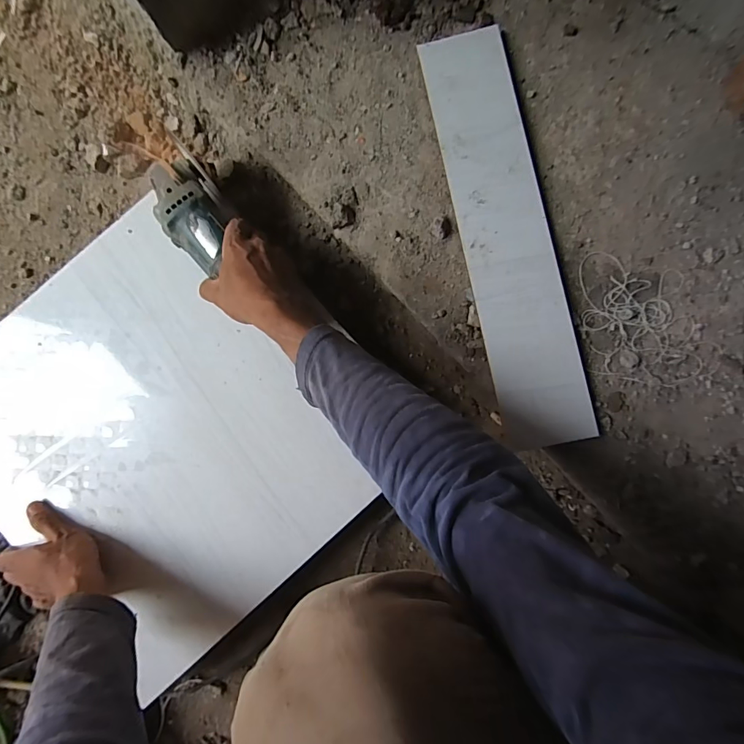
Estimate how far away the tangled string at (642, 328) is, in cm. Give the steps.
Edge pixels: (609, 253), (609, 377)
Actual span ≈ 13.9 cm
Span in pixels = 377 - 253 = 124 px
Focal length ≈ 430 px
Distance = focal length * actual span / span in pixels = 430 * 13.9 / 124 = 48.2 cm
